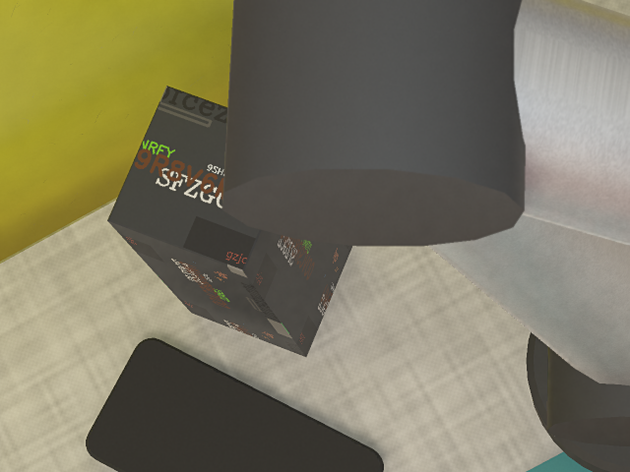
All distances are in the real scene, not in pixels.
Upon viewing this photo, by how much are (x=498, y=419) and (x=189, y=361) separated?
0.572ft

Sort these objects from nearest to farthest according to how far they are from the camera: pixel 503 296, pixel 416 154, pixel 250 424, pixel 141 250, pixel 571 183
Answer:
1. pixel 416 154
2. pixel 571 183
3. pixel 503 296
4. pixel 141 250
5. pixel 250 424

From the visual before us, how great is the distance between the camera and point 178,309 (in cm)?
121.1

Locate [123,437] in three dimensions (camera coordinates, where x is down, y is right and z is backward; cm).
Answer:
(11.2, -10.6, -118.9)

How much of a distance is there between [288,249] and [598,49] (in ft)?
1.374

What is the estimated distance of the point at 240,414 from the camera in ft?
3.880

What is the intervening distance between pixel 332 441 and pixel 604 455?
151 millimetres

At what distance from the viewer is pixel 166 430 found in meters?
1.186

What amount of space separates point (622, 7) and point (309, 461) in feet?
1.028

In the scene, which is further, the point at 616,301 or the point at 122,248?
the point at 122,248

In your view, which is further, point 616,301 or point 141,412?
point 141,412

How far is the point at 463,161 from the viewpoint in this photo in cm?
62.2

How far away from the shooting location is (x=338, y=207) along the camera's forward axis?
0.658 m

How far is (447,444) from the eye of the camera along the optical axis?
3.842 ft

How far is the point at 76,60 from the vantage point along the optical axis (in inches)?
44.36

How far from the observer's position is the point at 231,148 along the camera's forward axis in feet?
2.119

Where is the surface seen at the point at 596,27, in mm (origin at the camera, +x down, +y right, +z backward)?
(-65, 88, -669)
